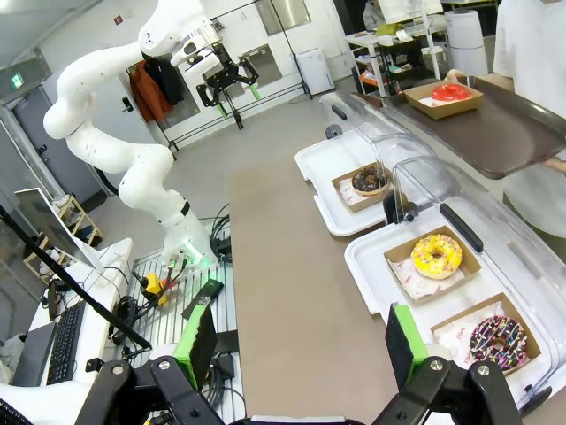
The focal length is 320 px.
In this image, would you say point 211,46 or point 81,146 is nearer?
point 211,46

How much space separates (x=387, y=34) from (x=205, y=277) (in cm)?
300.3

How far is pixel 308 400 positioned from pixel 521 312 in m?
0.382

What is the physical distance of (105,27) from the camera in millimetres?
3159

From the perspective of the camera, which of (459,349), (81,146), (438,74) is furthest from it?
(438,74)

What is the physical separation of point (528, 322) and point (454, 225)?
0.235 meters

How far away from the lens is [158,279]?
99.0 centimetres

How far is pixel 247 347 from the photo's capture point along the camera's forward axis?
585 mm

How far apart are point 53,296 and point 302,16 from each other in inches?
165.65

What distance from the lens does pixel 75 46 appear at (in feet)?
10.345

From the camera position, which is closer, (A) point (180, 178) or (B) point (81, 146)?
(B) point (81, 146)

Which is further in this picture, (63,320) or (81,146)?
(63,320)

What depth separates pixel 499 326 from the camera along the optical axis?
0.384m

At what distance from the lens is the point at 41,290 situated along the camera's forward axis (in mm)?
2399

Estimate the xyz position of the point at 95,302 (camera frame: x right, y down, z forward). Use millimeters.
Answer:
(-425, 184, 623)

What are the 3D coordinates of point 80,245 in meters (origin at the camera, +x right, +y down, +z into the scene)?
(-0.678, 0.083, 0.917)

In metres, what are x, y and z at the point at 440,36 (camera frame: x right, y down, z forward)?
(1.776, -2.080, 2.909)

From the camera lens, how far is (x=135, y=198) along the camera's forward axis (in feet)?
2.873

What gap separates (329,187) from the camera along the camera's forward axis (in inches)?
34.07

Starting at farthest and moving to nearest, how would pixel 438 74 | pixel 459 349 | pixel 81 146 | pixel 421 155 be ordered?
pixel 438 74 → pixel 81 146 → pixel 421 155 → pixel 459 349

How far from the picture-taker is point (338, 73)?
4229 millimetres

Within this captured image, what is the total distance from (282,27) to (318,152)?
3.603 metres

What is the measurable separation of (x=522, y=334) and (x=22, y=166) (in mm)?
4075
